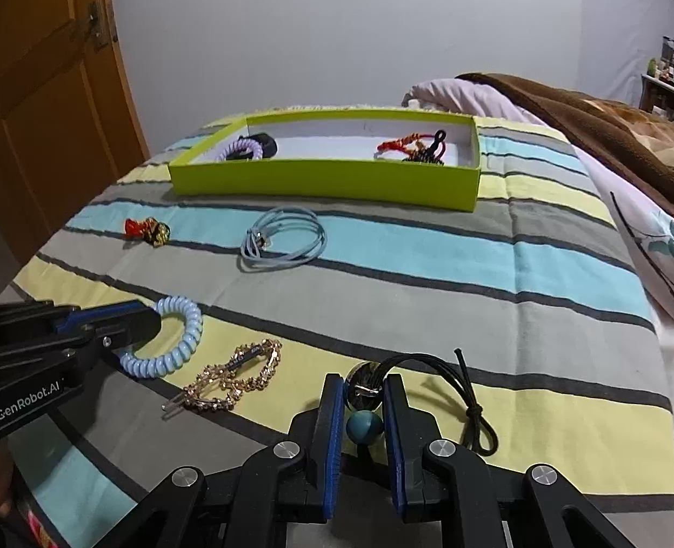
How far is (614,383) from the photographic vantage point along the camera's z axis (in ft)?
0.354

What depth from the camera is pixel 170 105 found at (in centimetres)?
114.2

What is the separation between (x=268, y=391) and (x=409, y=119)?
0.311 metres

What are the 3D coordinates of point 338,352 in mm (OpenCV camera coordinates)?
(1, 36, 149)

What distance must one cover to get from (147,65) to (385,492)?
1532mm

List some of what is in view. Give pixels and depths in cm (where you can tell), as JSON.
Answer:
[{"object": "gold hair clip", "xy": [233, 382], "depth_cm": 14.1}, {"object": "wooden door", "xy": [38, 101]}, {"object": "lime green tray", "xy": [325, 182], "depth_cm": 24.3}]

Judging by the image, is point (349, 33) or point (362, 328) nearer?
point (362, 328)

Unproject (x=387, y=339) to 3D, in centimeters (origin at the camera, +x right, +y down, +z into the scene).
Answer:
(2.3, 3.0, 15.1)

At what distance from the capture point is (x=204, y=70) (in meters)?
1.079

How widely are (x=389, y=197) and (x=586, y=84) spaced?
1.930 metres

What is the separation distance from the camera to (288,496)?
0.060 meters

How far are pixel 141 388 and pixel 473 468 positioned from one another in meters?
0.155

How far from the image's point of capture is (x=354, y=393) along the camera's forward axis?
0.112 meters

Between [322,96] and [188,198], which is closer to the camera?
[188,198]

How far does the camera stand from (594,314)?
14.0cm

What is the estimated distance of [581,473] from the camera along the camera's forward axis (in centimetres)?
8.4

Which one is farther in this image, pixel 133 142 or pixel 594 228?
pixel 133 142

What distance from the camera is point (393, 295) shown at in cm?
17.1
